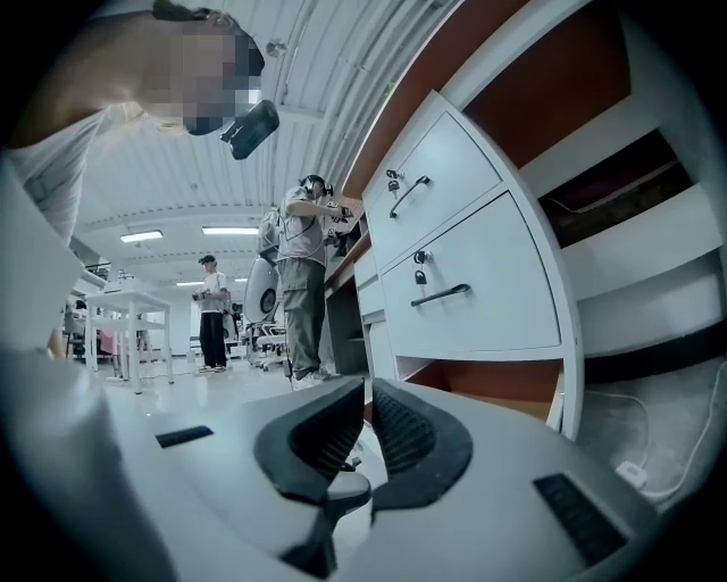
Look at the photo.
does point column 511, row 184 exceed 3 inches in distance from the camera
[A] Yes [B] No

[A]

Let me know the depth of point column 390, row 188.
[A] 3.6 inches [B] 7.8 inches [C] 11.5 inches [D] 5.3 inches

[C]

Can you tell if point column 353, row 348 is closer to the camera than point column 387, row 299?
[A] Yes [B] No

[B]

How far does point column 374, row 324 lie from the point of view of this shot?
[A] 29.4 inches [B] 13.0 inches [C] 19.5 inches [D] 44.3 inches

[A]

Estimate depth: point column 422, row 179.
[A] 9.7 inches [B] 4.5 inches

[A]

